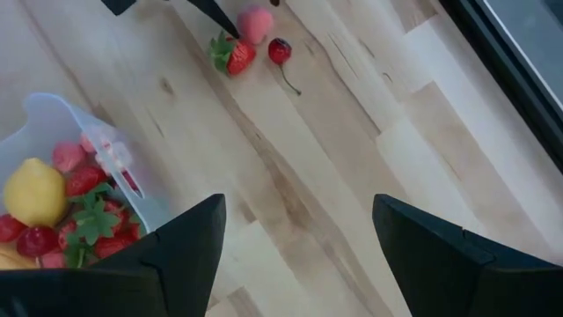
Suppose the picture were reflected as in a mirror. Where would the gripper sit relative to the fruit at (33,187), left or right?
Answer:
left
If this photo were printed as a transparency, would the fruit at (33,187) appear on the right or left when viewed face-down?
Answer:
right
